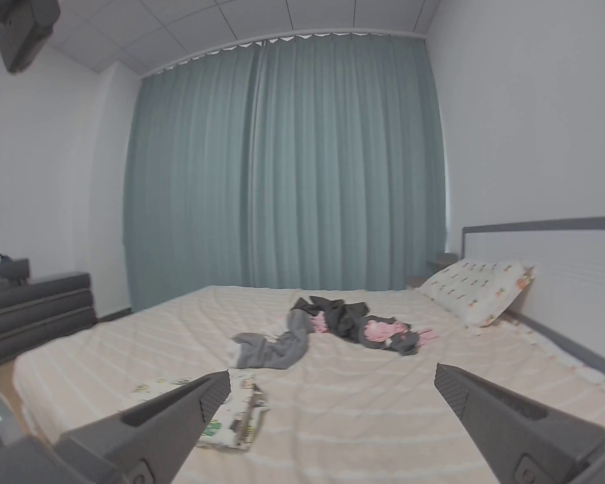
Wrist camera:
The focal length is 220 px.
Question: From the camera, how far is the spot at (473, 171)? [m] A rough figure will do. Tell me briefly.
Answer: 1.2 m.

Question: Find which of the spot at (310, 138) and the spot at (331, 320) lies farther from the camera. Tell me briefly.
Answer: The farther one is the spot at (310, 138).

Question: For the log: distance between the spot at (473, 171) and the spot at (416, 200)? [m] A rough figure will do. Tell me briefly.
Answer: approx 0.5 m

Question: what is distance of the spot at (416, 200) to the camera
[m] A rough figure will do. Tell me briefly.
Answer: About 1.7 m from the camera.

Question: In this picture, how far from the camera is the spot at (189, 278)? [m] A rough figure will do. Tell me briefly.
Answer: Somewhere near 2.0 m.

